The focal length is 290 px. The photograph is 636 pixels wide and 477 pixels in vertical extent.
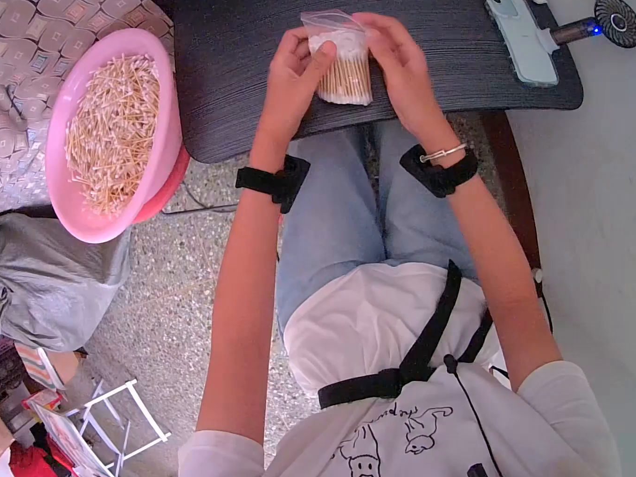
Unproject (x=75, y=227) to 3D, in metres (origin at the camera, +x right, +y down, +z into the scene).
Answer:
(-0.415, -0.025, 0.359)

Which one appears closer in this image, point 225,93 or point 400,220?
point 225,93

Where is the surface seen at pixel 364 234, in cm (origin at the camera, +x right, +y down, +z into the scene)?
(7.1, -0.7, 43.8)

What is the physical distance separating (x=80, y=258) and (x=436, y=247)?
1082 mm

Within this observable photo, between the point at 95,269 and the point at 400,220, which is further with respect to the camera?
the point at 95,269

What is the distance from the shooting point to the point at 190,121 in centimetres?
33.3

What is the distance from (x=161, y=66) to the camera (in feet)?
0.915

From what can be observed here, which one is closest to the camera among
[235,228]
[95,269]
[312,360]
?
[235,228]

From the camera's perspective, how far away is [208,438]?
0.598ft

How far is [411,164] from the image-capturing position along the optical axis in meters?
0.330

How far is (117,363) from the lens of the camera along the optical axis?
110.3cm

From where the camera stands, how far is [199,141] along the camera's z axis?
33.7 centimetres

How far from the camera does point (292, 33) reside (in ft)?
0.777

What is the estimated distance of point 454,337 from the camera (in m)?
0.322

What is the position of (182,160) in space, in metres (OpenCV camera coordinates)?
(-0.217, -0.127, 0.412)

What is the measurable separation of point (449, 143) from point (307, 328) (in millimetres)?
309

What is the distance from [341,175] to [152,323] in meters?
1.025

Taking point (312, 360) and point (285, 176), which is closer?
point (285, 176)

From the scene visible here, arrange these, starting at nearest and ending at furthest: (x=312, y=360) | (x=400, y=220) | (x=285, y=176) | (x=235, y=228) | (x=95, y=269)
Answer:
1. (x=235, y=228)
2. (x=285, y=176)
3. (x=312, y=360)
4. (x=400, y=220)
5. (x=95, y=269)

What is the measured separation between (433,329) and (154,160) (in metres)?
0.395

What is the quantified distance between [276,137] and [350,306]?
9.20 inches

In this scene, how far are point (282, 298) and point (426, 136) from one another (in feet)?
1.068

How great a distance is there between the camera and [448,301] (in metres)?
0.331
